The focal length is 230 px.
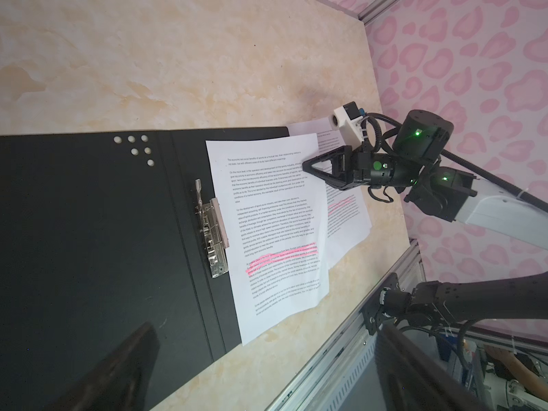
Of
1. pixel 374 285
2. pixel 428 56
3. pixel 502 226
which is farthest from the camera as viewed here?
pixel 428 56

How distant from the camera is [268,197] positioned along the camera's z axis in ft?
1.352

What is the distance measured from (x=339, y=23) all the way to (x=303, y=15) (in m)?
0.166

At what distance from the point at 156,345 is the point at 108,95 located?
29.1 centimetres

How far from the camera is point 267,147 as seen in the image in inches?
16.64

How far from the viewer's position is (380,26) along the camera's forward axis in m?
0.761

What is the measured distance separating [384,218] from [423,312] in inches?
10.13

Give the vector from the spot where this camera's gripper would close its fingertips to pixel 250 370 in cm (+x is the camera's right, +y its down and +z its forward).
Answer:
(-3.2, 18.8, 26.3)

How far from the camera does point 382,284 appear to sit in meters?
0.639

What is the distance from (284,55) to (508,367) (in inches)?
63.19

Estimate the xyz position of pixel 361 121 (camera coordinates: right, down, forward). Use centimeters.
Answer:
(16.1, -14.5, 43.3)

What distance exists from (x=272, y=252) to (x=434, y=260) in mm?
712

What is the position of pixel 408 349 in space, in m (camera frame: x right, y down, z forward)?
(0.044, 0.045, 0.078)

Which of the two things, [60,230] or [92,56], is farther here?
[92,56]

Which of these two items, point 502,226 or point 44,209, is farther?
point 502,226

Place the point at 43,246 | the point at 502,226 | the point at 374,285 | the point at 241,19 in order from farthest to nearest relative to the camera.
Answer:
the point at 374,285, the point at 241,19, the point at 502,226, the point at 43,246

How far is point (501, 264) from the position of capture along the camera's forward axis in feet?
2.308

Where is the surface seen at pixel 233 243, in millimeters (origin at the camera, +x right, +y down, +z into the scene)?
(-64, 56, 357)

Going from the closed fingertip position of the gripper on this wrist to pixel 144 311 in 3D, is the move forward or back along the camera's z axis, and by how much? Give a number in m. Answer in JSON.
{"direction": "forward", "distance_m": 0.177}

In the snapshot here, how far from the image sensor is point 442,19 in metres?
0.659

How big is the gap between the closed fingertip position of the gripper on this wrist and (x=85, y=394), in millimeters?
58

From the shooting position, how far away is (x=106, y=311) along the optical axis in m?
0.247

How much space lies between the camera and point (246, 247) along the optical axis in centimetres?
37.2

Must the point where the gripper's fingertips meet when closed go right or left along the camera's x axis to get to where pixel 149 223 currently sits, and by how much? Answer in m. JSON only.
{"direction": "left", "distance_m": 0.152}

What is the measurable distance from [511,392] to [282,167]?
4.943 feet

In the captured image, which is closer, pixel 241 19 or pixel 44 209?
pixel 44 209

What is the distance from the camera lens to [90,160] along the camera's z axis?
25.1cm
